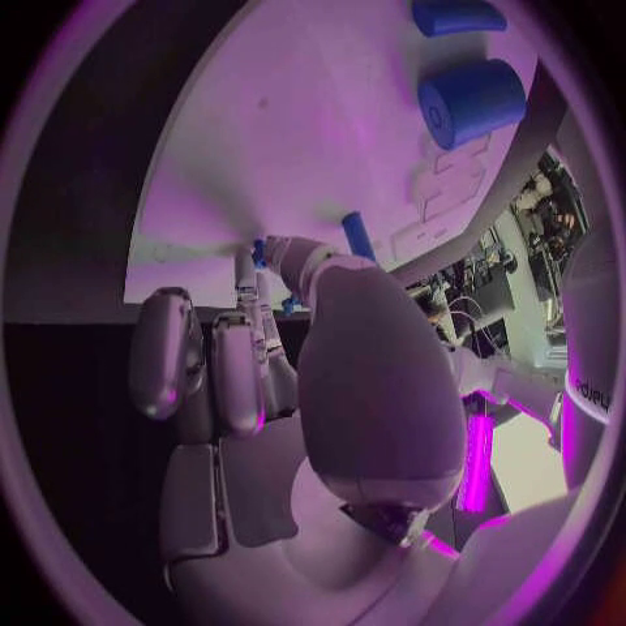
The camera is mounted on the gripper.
Measured from the camera, the small blue peg at pixel (359,236) is 4.7 in away.
Seen from the camera, the spot at pixel (351,174) lies at a depth of 3.8 in.
The extra depth of the spot at pixel (278,284) over the spot at pixel (274,209) is 5.0 in.
